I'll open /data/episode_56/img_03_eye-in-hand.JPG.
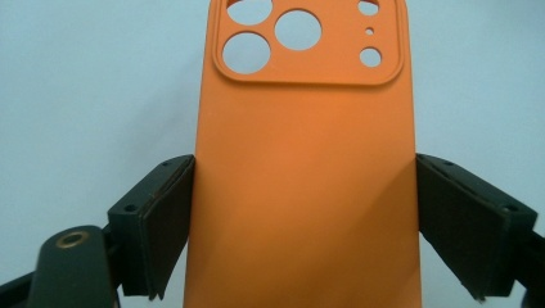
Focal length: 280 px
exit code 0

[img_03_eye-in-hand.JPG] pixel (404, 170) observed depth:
3 inches
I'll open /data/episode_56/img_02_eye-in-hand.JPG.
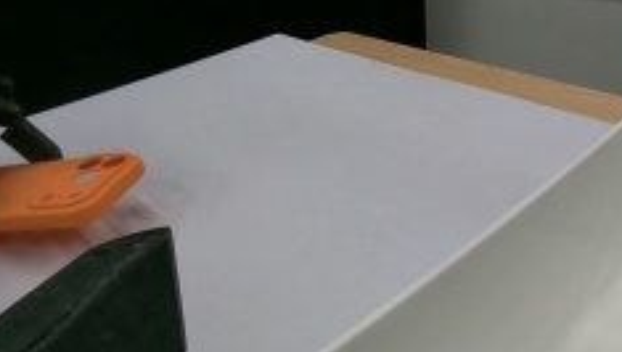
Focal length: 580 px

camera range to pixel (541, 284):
9 inches
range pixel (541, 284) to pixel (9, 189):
14 inches
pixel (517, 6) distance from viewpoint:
63 inches
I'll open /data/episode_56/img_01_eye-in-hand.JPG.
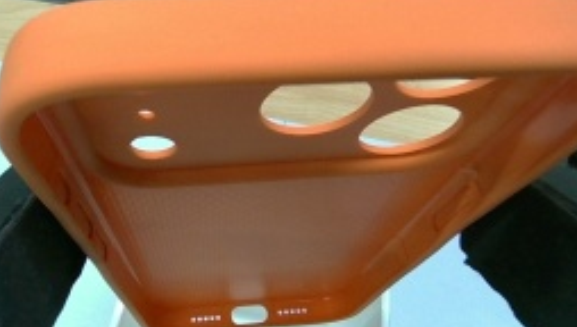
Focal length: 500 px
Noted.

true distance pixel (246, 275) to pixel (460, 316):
7 inches
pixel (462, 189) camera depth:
3 inches
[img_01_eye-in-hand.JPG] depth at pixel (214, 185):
3 inches
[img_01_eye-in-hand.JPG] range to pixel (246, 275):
6 inches
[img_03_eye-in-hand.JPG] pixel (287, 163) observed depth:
3 inches
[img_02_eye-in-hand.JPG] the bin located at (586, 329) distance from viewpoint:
10 inches
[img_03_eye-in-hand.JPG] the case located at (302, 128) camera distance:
3 inches
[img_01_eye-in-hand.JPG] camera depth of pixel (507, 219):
4 inches
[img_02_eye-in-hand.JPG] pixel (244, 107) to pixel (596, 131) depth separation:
6 inches
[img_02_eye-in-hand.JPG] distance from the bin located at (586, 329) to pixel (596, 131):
9 inches
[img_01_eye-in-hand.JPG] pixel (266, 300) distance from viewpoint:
7 inches
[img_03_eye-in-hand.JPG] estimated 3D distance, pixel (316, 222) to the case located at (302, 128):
1 inch
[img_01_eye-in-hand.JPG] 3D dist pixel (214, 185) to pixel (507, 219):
2 inches
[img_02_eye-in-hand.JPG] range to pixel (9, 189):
16 inches
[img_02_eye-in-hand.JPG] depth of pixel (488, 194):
14 inches
